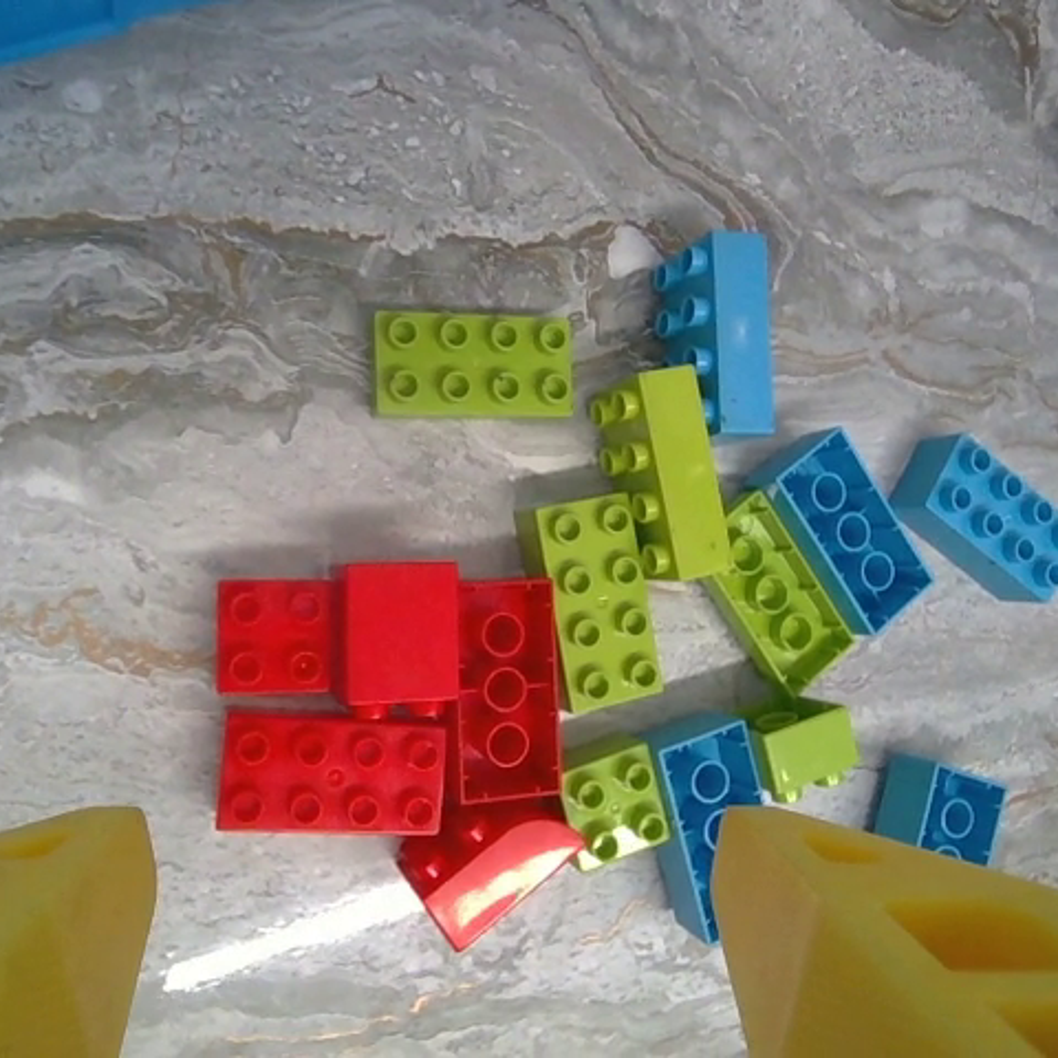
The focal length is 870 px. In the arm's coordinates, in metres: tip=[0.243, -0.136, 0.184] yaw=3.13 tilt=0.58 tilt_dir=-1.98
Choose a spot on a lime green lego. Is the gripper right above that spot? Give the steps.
Lime green lego: pixel (446, 364)
Going straight down, the gripper lands at: (299, 702)
Offset right in the image: about 0.044 m
Offset up in the image: about 0.101 m
Image right, in the arm's axes = (cos(yaw), sin(yaw)) = (cos(3.13), sin(3.13)) = (-1.000, 0.012)
Image up, in the arm's axes = (-sin(yaw), cos(yaw)) = (-0.012, -1.000)
Move = offset right * image right + offset up * image up = 0.044 * (-1.000, 0.012) + 0.101 * (-0.012, -1.000) = (-0.045, -0.100) m
Target = tip + move = (0.243, -0.136) + (-0.045, -0.100) = (0.198, -0.236) m
Length of the move = sqrt((-0.045)^2 + (-0.100)^2) = 0.110 m
Lined up (within 0.02 m)? 0.110 >= 0.02, so no
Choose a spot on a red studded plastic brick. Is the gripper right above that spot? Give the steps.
Red studded plastic brick: pixel (333, 772)
Going straight down, the gripper lands at: (299, 702)
Offset right in the image: about 0.009 m
Offset up in the image: about -0.020 m
Image right, in the arm's axes = (cos(yaw), sin(yaw)) = (cos(3.13), sin(3.13)) = (-1.000, 0.012)
Image up, in the arm's axes = (-sin(yaw), cos(yaw)) = (-0.012, -1.000)
Move = offset right * image right + offset up * image up = 0.009 * (-1.000, 0.012) + (-0.020) * (-0.012, -1.000) = (-0.009, 0.020) m
Target = tip + move = (0.243, -0.136) + (-0.009, 0.020) = (0.234, -0.116) m
Length of the move = sqrt((-0.009)^2 + 0.020^2) = 0.022 m
Lined up (within 0.02 m)? 0.022 >= 0.02, so no
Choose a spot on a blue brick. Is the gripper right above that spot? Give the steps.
Blue brick: pixel (847, 534)
Going straight down, the gripper lands at: (299, 702)
Offset right in the image: about 0.184 m
Offset up in the image: about 0.050 m
Image right, in the arm's axes = (cos(yaw), sin(yaw)) = (cos(3.13), sin(3.13)) = (-1.000, 0.012)
Image up, in the arm's axes = (-sin(yaw), cos(yaw)) = (-0.012, -1.000)
Move = offset right * image right + offset up * image up = 0.184 * (-1.000, 0.012) + 0.050 * (-0.012, -1.000) = (-0.185, -0.048) m
Target = tip + move = (0.243, -0.136) + (-0.185, -0.048) = (0.058, -0.184) m
Length of the move = sqrt((-0.185)^2 + (-0.048)^2) = 0.191 m
Lined up (within 0.02 m)? 0.191 >= 0.02, so no
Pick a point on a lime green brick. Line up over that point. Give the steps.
Lime green brick: pixel (657, 457)
Going straight down, the gripper lands at: (299, 702)
Offset right in the image: about 0.105 m
Offset up in the image: about 0.070 m
Image right, in the arm's axes = (cos(yaw), sin(yaw)) = (cos(3.13), sin(3.13)) = (-1.000, 0.012)
Image up, in the arm's axes = (-sin(yaw), cos(yaw)) = (-0.012, -1.000)
Move = offset right * image right + offset up * image up = 0.105 * (-1.000, 0.012) + 0.070 * (-0.012, -1.000) = (-0.106, -0.069) m
Target = tip + move = (0.243, -0.136) + (-0.106, -0.069) = (0.137, -0.205) m
Length of the move = sqrt((-0.106)^2 + (-0.069)^2) = 0.126 m
Already lined up (within 0.02 m)? 0.126 >= 0.02, so no
